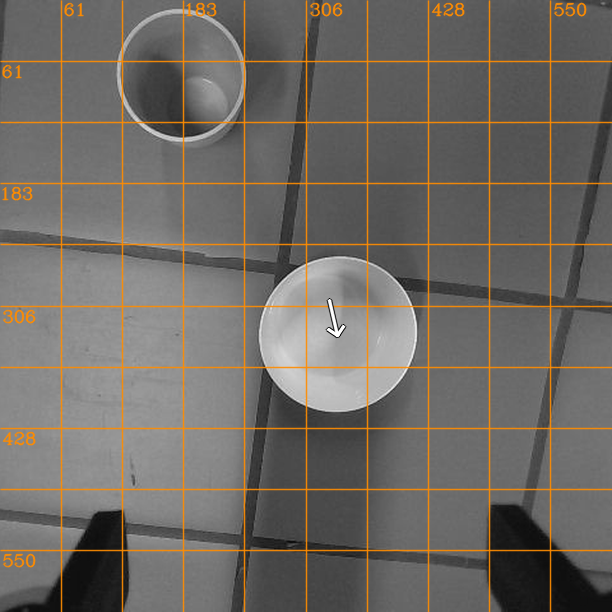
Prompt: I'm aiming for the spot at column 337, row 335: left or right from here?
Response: right

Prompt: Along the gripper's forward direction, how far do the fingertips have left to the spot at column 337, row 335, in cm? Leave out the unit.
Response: 32.8

